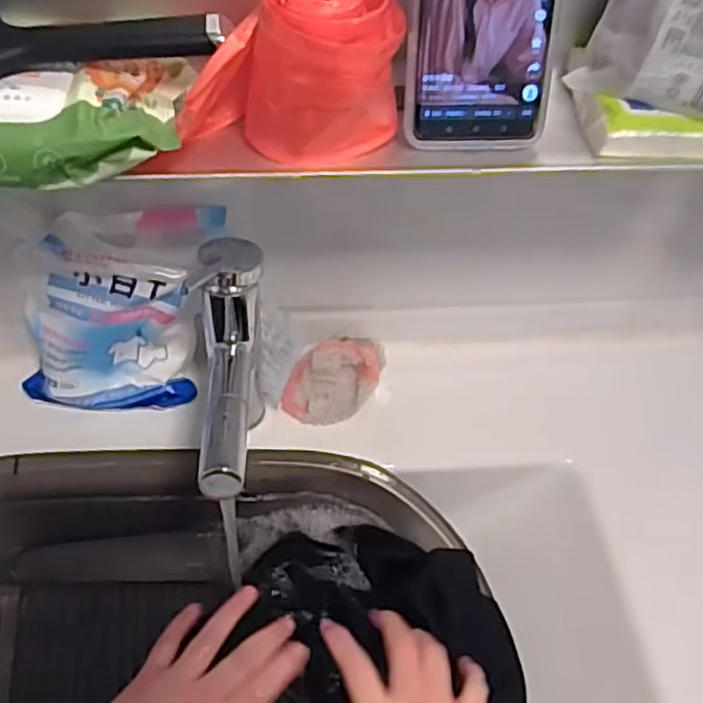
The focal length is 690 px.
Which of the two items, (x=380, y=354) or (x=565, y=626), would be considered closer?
(x=565, y=626)

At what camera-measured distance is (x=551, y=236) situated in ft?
2.170

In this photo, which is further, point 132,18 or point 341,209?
point 341,209

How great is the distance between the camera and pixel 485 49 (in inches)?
14.77

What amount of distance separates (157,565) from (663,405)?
0.544m

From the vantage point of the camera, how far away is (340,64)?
32.9 cm

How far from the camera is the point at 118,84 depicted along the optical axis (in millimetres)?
363

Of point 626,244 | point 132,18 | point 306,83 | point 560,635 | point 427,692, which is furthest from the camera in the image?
point 626,244

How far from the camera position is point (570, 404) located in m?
0.796

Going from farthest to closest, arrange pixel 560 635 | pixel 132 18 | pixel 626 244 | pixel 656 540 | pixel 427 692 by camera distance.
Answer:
pixel 656 540 → pixel 626 244 → pixel 560 635 → pixel 427 692 → pixel 132 18

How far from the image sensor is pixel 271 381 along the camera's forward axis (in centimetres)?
63.2

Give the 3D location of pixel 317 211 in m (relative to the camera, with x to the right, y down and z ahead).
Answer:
(-0.034, -0.135, 0.659)

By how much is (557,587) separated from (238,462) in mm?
319

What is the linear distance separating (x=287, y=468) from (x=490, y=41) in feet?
1.293

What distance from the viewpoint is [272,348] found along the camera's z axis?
24.84 inches

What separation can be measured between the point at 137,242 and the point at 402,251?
268 millimetres

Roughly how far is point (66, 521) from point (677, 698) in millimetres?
605

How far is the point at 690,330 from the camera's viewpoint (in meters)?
0.762

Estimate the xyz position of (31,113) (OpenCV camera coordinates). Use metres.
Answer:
(-0.164, -0.122, 0.343)

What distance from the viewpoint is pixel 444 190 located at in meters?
0.664

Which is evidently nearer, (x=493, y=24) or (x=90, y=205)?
(x=493, y=24)

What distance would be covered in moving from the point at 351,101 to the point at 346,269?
33.6cm

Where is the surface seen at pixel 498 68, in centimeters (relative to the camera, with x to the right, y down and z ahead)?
(8.1, -15.8, 38.2)
